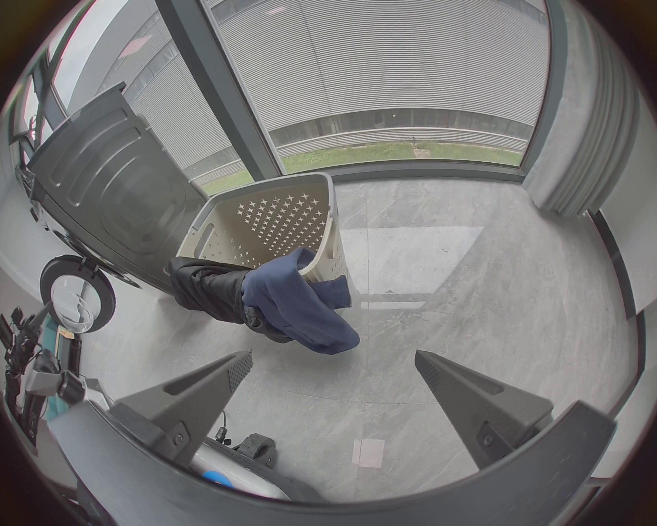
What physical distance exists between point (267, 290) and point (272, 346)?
1.278ft

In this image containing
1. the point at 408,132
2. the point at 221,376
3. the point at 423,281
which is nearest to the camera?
the point at 221,376

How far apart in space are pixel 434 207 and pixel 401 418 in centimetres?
77.7

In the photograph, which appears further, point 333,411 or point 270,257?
point 270,257

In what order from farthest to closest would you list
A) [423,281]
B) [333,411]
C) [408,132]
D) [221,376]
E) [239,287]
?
1. [408,132]
2. [423,281]
3. [333,411]
4. [239,287]
5. [221,376]

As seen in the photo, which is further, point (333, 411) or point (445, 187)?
point (445, 187)

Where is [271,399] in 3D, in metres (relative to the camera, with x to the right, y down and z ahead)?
(-0.178, 0.432, 0.458)

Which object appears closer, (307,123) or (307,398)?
(307,398)

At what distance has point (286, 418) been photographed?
0.421 m

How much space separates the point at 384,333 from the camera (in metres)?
0.495

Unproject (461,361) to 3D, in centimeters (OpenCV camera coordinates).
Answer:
(38.2, 28.6, 39.7)

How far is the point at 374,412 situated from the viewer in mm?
389

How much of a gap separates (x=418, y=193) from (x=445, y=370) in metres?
0.849

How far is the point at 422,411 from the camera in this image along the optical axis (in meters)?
0.360

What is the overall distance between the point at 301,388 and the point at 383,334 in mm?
298

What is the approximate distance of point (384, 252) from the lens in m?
0.632

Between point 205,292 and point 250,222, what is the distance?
0.904 ft

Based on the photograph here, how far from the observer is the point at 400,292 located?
54.6cm

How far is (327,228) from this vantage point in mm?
278

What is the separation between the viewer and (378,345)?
0.481 meters

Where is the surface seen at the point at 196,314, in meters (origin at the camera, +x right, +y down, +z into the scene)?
(-0.602, 0.241, 0.680)

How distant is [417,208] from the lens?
70.0cm

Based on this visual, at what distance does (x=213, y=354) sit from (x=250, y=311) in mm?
509
